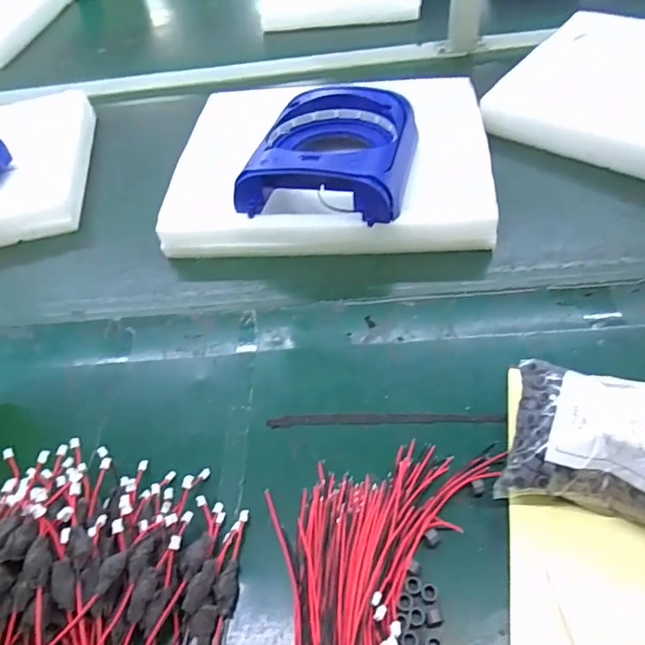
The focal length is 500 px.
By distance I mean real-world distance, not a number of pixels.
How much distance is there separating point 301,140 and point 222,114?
133 mm

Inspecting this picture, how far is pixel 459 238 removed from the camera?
48.5 cm

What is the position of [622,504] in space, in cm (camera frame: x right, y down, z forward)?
(19.1, 11.5, 31.7)

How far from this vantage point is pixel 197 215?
20.64 inches

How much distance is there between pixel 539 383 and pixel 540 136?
37.9 centimetres

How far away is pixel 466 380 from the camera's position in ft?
1.341

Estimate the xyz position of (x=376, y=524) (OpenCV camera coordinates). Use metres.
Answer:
(0.036, 0.135, 0.333)

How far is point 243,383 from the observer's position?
432mm

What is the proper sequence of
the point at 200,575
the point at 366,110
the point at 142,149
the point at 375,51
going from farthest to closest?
the point at 375,51, the point at 142,149, the point at 366,110, the point at 200,575

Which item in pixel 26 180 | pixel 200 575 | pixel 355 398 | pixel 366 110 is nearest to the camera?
pixel 200 575

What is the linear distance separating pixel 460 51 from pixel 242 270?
0.503 m

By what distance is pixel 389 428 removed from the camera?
0.388m

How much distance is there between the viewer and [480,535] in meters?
0.329

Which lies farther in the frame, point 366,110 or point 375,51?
point 375,51

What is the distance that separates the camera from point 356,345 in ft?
1.449

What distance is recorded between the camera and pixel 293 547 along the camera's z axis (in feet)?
1.111

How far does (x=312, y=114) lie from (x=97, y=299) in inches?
12.60

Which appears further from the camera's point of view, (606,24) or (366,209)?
(606,24)

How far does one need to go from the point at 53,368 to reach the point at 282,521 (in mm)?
256

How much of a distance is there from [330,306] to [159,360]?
6.51 inches

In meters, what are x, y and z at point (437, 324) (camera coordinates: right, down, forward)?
(0.103, 0.002, 0.448)

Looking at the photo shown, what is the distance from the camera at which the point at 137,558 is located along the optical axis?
0.311 metres

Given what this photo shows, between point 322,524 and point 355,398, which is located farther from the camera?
point 355,398
